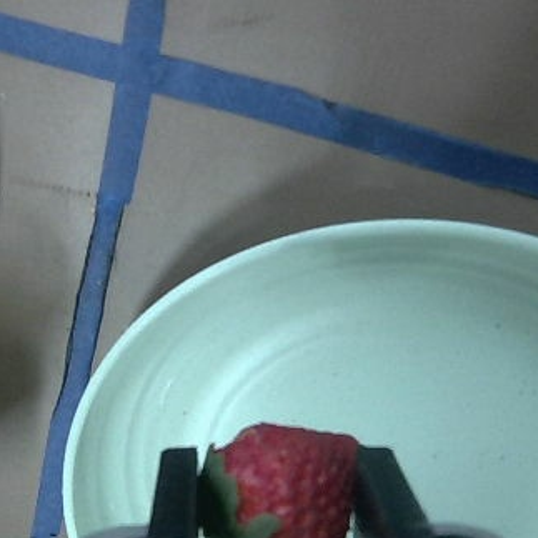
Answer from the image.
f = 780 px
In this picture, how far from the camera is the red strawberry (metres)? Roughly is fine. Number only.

0.14

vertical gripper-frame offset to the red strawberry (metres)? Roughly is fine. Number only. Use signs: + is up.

0.01

